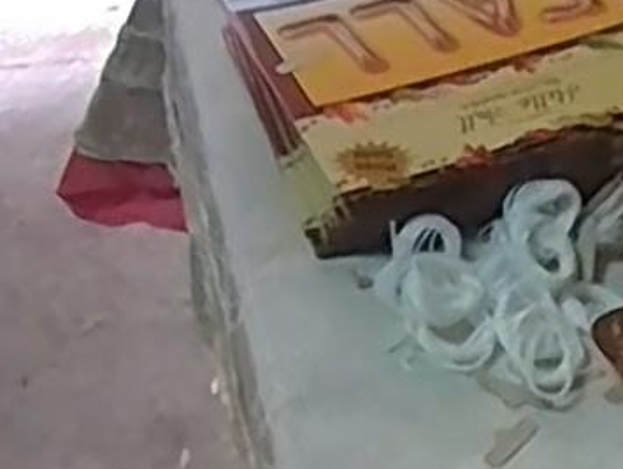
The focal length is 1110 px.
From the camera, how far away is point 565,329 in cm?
43.9

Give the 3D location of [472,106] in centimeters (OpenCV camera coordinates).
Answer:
(6.9, -5.5, 47.5)

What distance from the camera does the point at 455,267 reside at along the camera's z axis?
444mm

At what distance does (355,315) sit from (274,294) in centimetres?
3.4

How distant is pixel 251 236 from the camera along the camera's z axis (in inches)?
19.01

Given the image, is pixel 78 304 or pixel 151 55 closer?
pixel 151 55

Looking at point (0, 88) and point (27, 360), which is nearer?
point (27, 360)

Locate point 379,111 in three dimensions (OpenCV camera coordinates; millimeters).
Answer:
(29, -53, 472)

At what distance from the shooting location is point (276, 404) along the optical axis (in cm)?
42.4

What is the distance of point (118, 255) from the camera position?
150.6 cm

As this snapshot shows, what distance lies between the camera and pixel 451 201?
0.459m

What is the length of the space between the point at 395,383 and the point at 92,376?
1013 mm

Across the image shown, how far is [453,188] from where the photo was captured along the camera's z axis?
0.455 metres

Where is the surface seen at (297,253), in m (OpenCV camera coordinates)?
(-0.006, 0.008, 0.477)

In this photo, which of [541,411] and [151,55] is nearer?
[541,411]

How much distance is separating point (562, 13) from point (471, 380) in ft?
0.625

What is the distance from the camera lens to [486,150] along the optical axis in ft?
1.500

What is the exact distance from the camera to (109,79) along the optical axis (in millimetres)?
730

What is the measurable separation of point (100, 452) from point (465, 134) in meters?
0.937

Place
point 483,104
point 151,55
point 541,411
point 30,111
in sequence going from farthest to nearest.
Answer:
point 30,111 → point 151,55 → point 483,104 → point 541,411

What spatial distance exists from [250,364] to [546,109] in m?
0.165

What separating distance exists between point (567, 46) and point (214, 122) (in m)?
0.169

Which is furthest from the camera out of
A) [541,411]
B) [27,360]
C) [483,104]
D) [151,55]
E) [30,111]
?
[30,111]
